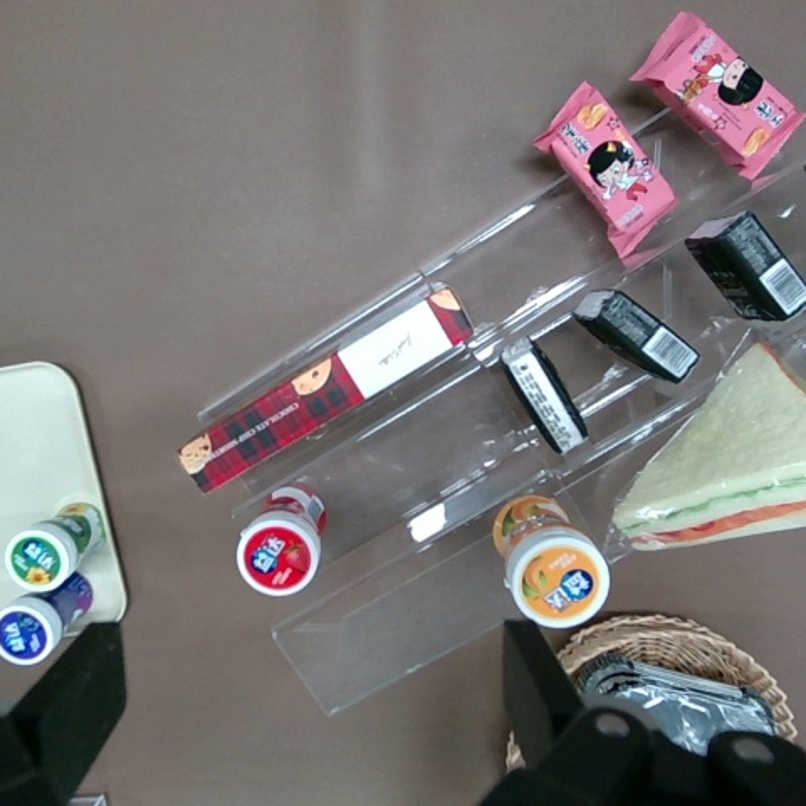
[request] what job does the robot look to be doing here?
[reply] It looks like it's sorting or arranging packaged snacks on a clear display rack.
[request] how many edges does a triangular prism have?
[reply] A triangular prism has nine edges.
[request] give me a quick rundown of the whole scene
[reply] Packaged snacks and small white-capped containers are laid out on and around a clear plastic tiered rack on a brown-grey surface. A wrapped sandwich sits at the right, with a woven basket below it and a pale tray at the left. Dark gripper fingers show along the bottom edge.
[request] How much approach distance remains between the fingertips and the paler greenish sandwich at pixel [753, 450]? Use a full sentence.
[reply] Moving straight along its axis, the tool tip reaches the level of the paler greenish sandwich at pixel [753, 450] after 0.208 metres.
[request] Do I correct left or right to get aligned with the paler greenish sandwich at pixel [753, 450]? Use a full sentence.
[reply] Relative to the gripper, the paler greenish sandwich at pixel [753, 450] is on the right.
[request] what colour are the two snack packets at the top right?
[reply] Pink
